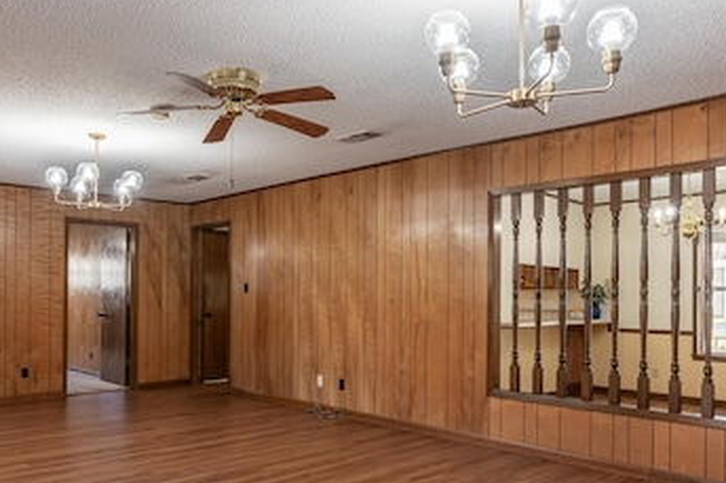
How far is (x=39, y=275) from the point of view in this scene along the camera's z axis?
7029 millimetres

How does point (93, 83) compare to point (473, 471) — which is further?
point (473, 471)

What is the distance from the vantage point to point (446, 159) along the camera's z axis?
5609mm

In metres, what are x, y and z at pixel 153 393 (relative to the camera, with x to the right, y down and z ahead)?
(-2.59, 1.87, 7.50)

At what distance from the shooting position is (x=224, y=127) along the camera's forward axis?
368cm

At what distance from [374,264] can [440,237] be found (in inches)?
31.5

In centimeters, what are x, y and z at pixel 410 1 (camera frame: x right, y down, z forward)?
(19, -100, 276)

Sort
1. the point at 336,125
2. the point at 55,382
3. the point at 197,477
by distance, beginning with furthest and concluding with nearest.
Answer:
the point at 55,382 > the point at 336,125 > the point at 197,477

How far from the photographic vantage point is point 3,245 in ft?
22.3

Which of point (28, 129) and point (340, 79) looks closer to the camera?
point (340, 79)

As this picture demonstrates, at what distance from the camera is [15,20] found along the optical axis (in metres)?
2.81

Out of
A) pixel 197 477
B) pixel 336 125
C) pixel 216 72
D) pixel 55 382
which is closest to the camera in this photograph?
pixel 216 72

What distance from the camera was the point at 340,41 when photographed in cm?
315

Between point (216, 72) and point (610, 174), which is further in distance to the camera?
point (610, 174)

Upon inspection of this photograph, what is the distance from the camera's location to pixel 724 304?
7.75 metres

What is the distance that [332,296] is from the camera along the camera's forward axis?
255 inches

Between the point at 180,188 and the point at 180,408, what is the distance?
8.22 feet

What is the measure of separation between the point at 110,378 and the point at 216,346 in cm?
146

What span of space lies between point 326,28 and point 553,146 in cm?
253

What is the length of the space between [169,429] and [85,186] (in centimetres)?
225

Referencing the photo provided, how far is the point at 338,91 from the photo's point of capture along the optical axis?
3899 mm

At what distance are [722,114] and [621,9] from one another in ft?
7.42

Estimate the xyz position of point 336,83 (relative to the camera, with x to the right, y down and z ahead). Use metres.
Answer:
(-0.16, -0.90, 3.74)
